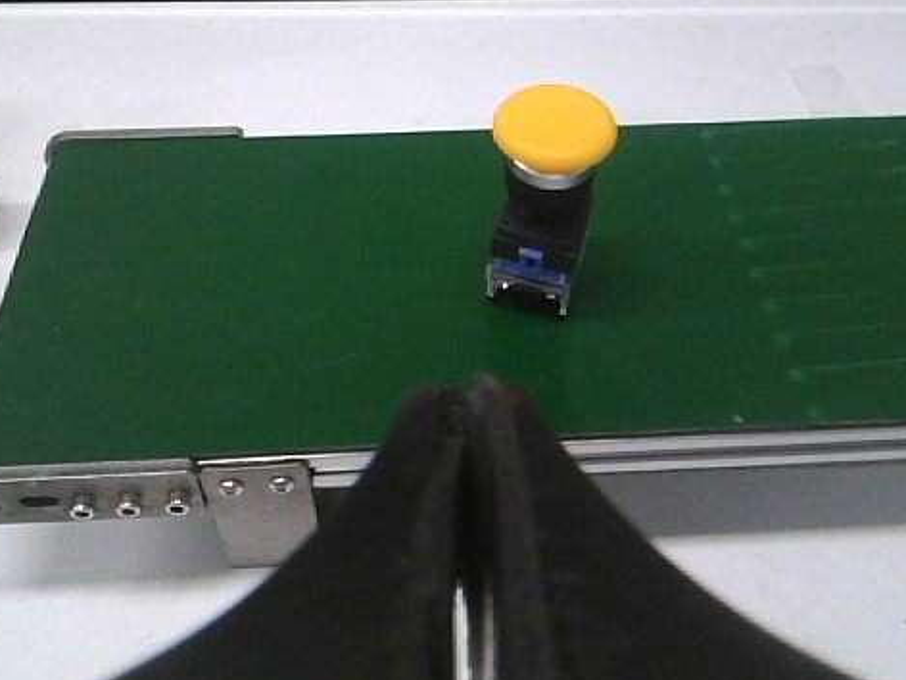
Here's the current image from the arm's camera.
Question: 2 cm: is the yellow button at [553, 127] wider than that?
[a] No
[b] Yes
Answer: [b]

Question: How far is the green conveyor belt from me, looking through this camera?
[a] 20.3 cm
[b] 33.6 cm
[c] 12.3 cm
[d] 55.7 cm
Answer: [b]

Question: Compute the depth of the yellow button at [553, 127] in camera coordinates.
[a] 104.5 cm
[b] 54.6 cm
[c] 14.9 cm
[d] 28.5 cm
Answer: [d]

